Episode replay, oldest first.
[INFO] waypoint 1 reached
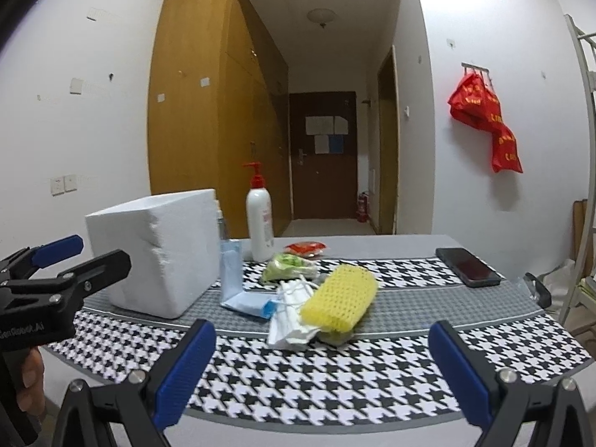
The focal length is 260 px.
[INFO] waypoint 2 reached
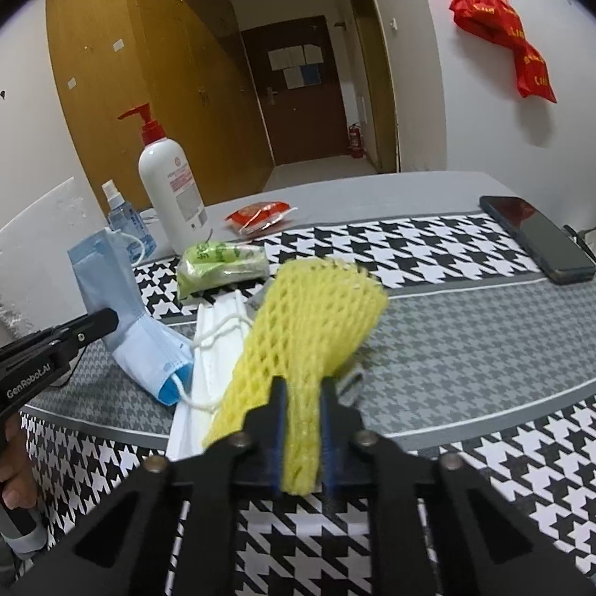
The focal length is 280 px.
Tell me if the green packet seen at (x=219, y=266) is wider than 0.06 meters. No.
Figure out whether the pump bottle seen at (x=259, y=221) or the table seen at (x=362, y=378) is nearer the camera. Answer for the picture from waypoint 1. table
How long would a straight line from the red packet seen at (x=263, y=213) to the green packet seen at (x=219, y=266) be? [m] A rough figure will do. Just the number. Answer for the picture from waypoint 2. 0.11
